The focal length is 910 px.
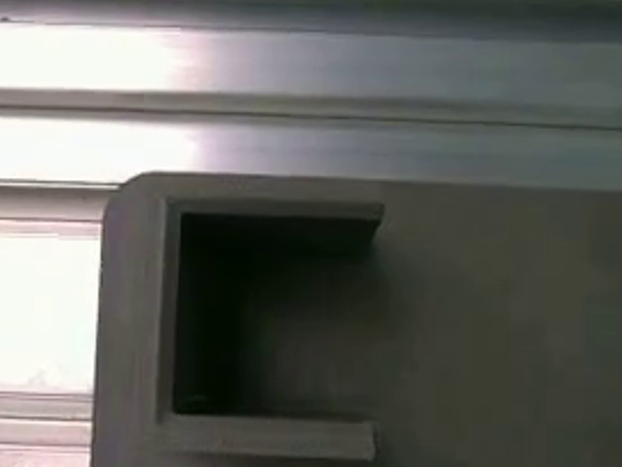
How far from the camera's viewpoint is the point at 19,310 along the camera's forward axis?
0.555 feet

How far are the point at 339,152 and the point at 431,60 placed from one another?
25mm

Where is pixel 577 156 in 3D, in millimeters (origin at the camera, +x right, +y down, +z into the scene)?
(50, -14, 176)

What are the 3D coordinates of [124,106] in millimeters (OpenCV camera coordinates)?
(-36, -24, 177)

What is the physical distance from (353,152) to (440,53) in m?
0.025

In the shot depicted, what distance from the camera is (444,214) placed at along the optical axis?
0.167 m

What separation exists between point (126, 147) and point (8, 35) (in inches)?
1.25

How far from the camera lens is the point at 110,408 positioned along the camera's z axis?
15.8cm

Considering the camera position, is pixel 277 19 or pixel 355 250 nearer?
pixel 355 250

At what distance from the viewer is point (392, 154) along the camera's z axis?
176 millimetres

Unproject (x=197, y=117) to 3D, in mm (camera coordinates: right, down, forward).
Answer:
(-22, -21, 176)

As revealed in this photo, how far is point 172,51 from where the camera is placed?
0.585 feet

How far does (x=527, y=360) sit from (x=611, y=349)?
1.5 cm

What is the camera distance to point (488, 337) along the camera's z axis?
0.532 feet

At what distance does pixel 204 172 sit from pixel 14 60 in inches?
1.67

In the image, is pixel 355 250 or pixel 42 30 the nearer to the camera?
pixel 355 250

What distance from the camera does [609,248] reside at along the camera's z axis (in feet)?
0.543

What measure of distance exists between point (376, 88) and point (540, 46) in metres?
0.032

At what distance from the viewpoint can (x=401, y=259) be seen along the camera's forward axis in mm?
165

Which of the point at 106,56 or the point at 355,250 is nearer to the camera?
the point at 355,250

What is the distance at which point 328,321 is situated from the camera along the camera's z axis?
162mm
